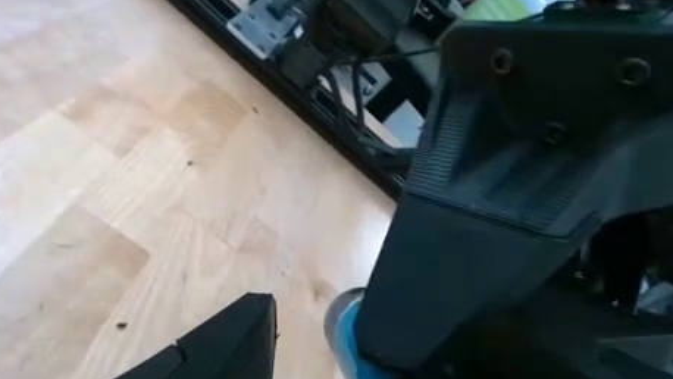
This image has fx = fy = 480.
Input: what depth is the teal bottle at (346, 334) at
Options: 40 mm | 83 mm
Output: 83 mm
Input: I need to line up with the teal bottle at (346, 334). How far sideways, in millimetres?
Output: Left: 6 mm
